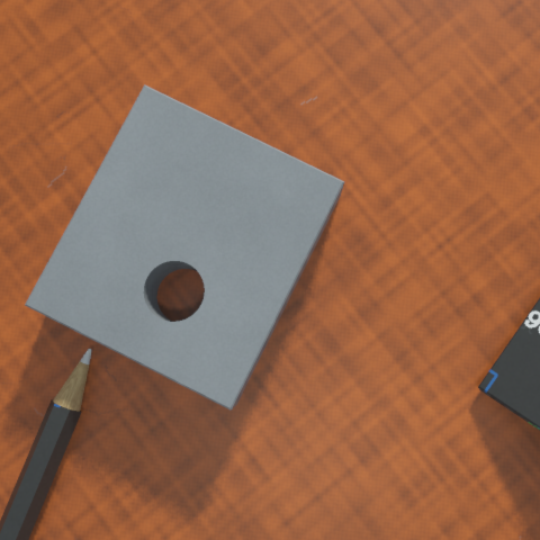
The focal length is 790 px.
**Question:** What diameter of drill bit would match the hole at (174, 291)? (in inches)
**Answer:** 0.7 in

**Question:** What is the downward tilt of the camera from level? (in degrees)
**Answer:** 84°

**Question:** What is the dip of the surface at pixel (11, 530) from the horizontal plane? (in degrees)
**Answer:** 1°

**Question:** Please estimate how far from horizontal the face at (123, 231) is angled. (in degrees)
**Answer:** 0°

